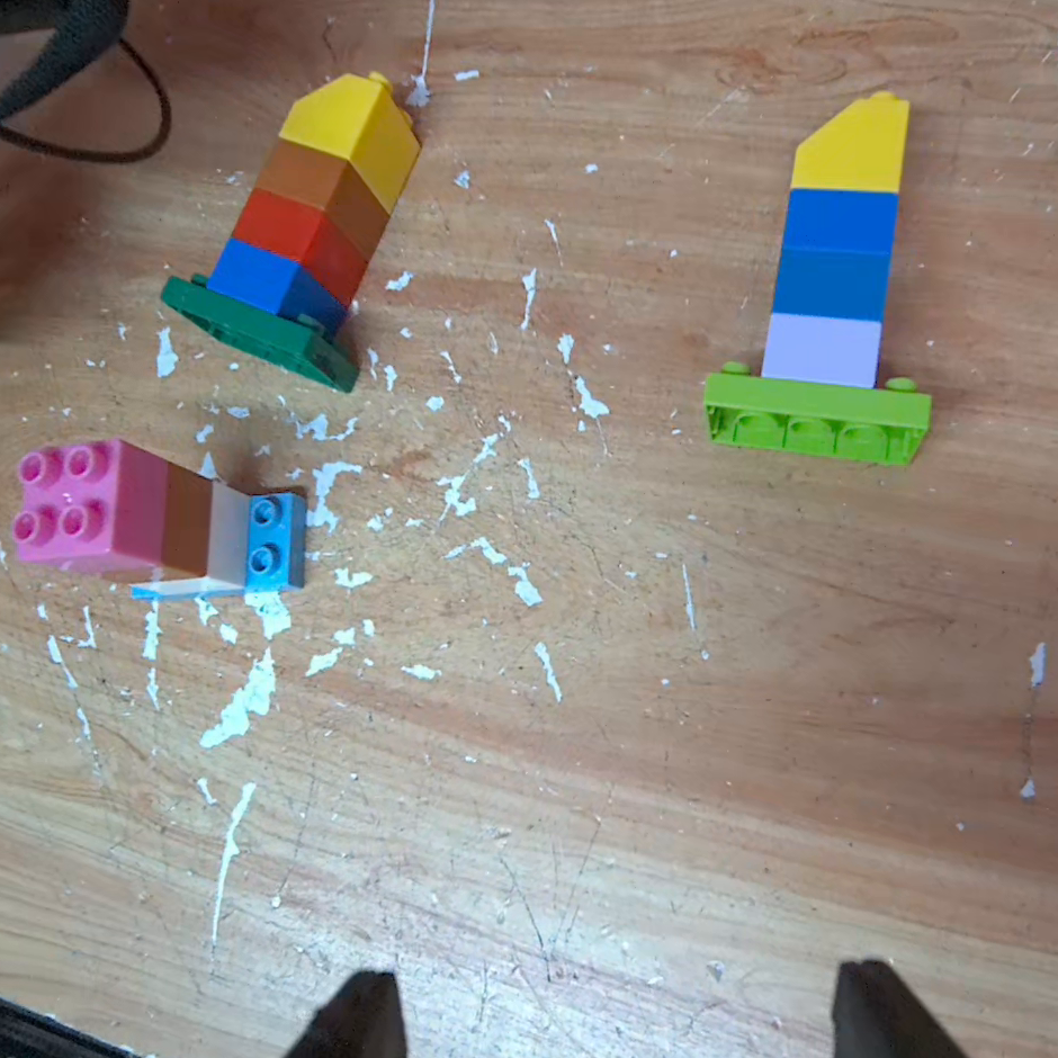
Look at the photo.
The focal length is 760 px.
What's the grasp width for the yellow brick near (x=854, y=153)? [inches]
1.1 in.
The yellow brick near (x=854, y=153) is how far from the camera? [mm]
231 mm.
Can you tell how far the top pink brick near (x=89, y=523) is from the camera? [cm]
21.1 cm.
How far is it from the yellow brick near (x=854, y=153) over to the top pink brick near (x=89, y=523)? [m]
0.245 m.
